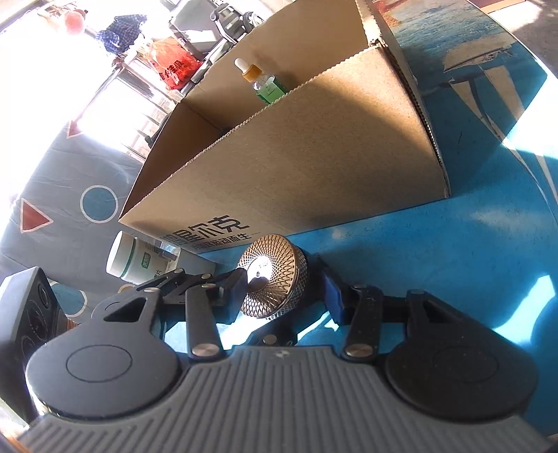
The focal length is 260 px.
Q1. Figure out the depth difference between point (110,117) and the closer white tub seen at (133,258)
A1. ~111.8 centimeters

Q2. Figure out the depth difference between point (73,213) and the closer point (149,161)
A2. ~72.2 centimeters

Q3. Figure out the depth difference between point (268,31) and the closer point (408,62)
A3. ~3.4 centimeters

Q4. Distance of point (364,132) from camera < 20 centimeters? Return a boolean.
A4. True

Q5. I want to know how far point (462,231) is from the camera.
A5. ~12.9 centimeters

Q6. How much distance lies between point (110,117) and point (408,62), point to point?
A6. ~176.6 centimeters

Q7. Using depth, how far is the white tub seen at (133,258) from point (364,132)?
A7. ~25.3 centimeters

